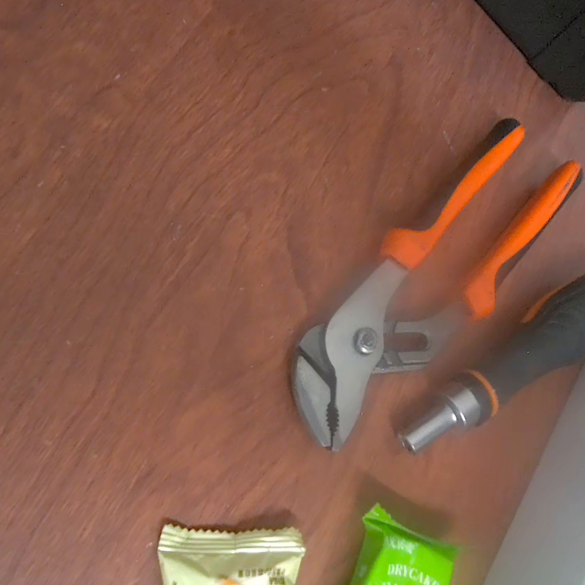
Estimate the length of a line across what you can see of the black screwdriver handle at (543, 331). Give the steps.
Real size ~ 3.1 cm
Edge pixels: (530, 309), (565, 365)
Apparent size = sqrt((565 - 530)**2 + (365 - 309)**2) = 66 px
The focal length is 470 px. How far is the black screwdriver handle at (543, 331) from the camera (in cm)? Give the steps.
Distance from the camera = focal length * real size / apparent size = 470 * 3.1 / 66 = 22.1 cm
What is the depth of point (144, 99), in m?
0.19
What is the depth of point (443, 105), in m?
0.25
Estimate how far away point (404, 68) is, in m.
0.24
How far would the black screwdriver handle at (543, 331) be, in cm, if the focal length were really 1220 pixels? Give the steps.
Distance from the camera = focal length * real size / apparent size = 1220 * 3.1 / 66 = 57.3 cm
